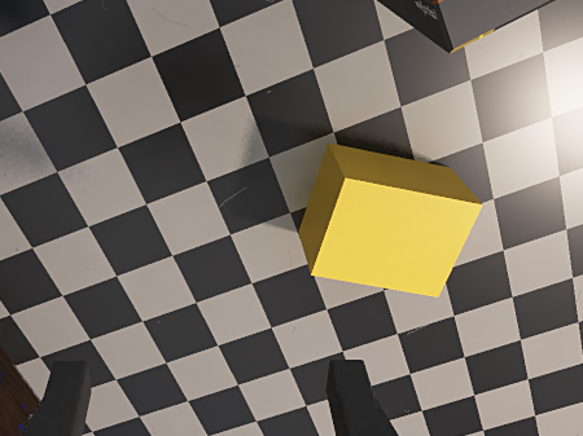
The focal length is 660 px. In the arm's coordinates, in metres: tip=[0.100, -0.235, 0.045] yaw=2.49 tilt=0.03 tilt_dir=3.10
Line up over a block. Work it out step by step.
Block: at (386, 220)
Spot straight below the gripper: (202, 221)
Offset right in the image ≈ 0.051 m
Offset up in the image ≈ 0.012 m
Image right, in the arm's axes = (cos(yaw), sin(yaw)) = (cos(2.49), sin(2.49)) = (-0.795, 0.606)
Image up, in the arm's axes = (-sin(yaw), cos(yaw)) = (-0.606, -0.795)
Move = offset right × image right + offset up × image up = 0.051 × (-0.795, 0.606) + 0.012 × (-0.606, -0.795) = (-0.048, 0.021) m
Goal = tip + move = (0.100, -0.235) + (-0.048, 0.021) = (0.052, -0.214) m
Distance to move = √((-0.048)² + 0.021²) = 0.052 m
Already lined up (within 0.02 m)? 0.052 ≥ 0.02, so no
